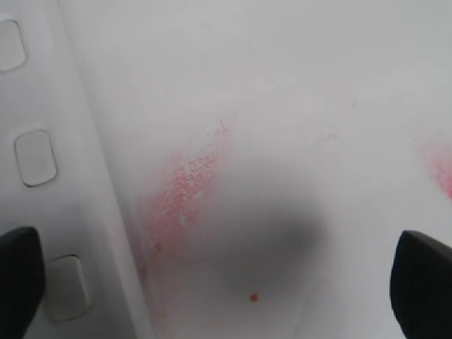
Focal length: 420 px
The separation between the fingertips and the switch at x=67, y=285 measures 0.044 m.
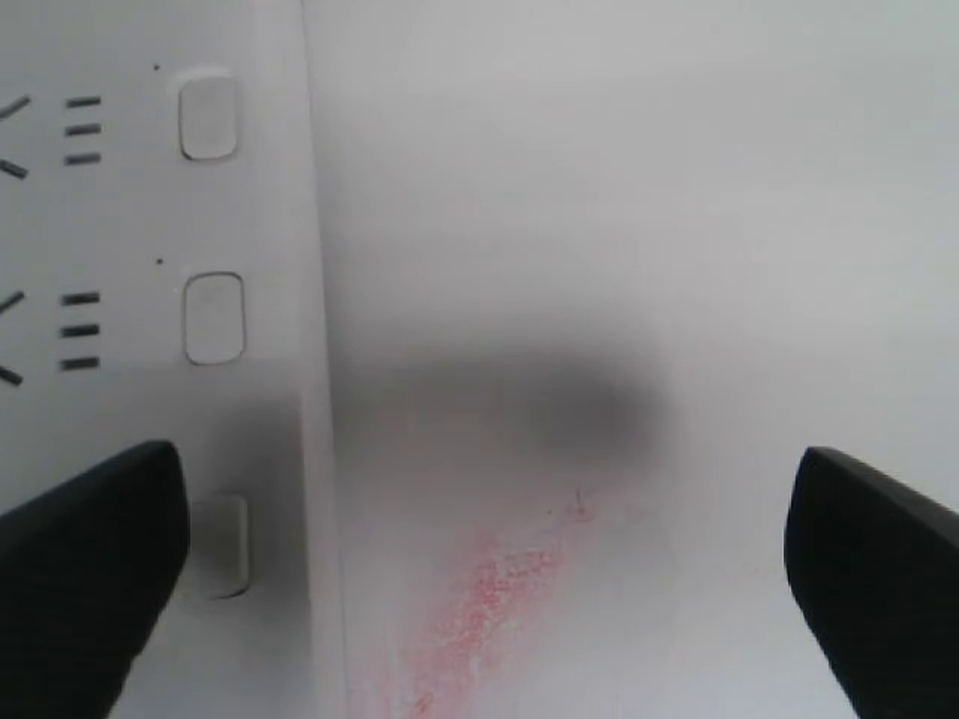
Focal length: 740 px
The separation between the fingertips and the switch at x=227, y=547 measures 0.048 m.
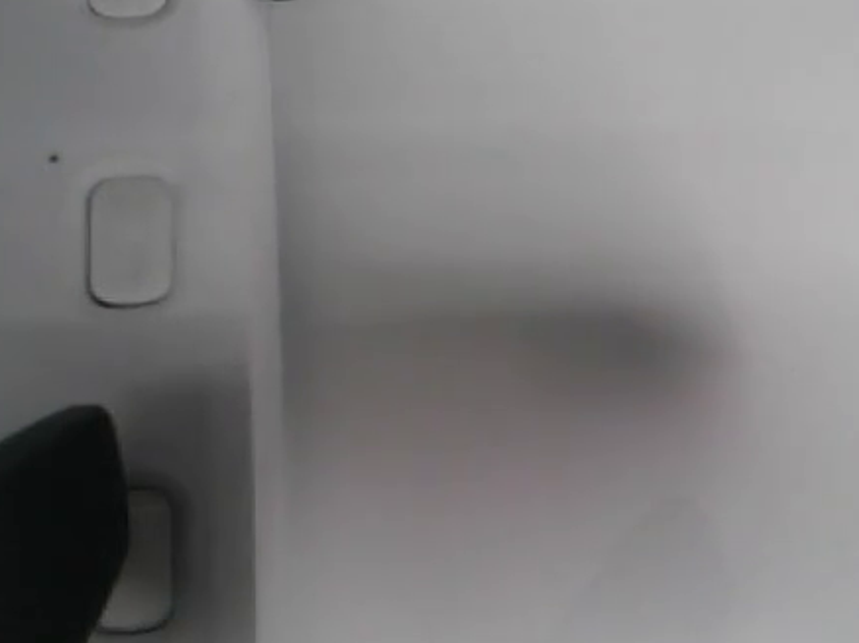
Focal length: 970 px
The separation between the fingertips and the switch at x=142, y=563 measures 0.045 m.
